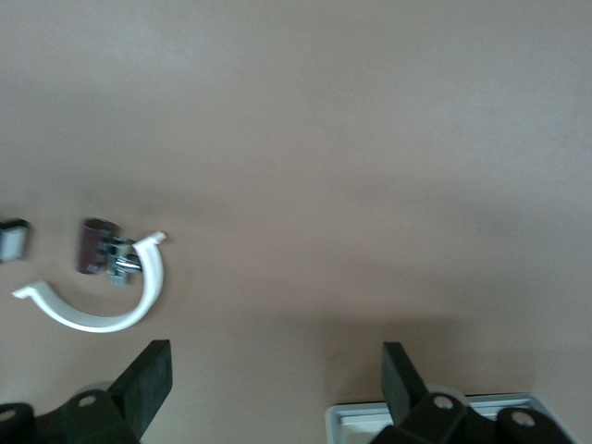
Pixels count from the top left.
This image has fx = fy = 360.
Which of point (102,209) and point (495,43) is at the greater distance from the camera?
point (102,209)
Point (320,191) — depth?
0.408 m
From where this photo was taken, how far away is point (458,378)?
0.482 m
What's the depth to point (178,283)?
0.446 m
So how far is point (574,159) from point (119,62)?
0.501 m
